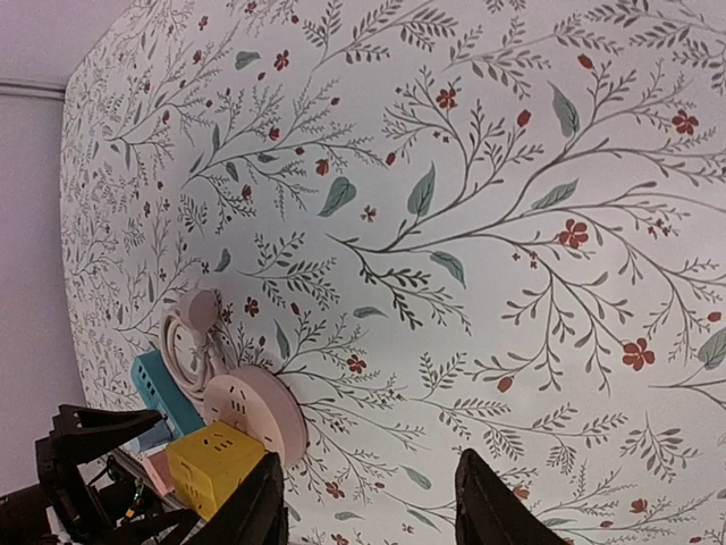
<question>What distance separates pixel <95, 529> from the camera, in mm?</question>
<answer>Roughly 171 mm.</answer>
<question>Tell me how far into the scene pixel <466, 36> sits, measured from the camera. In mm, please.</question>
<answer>Roughly 198 mm.</answer>
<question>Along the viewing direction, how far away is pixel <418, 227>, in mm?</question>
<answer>Roughly 229 mm.</answer>
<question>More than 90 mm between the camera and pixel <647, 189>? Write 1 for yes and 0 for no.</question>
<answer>1</answer>
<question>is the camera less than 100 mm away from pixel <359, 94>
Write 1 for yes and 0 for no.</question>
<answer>0</answer>
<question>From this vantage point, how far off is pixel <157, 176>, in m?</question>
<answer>Roughly 0.37 m.</answer>
